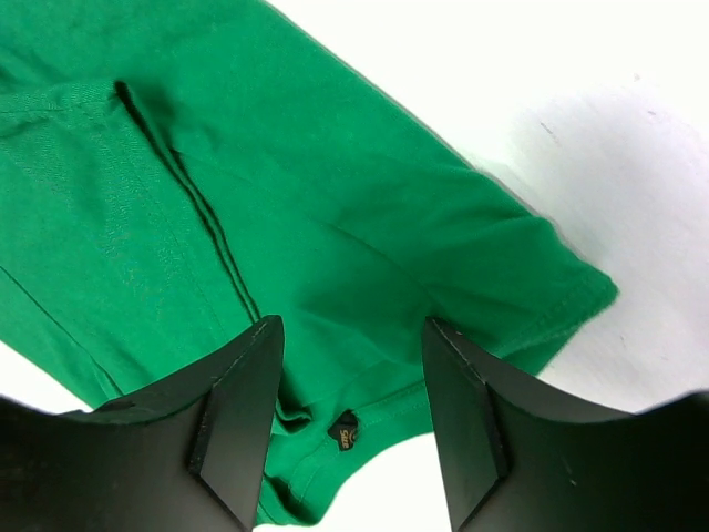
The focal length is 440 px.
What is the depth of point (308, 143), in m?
0.141
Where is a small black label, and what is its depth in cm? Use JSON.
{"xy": [345, 430], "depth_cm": 20.2}
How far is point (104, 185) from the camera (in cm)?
16.3
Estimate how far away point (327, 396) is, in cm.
19.5
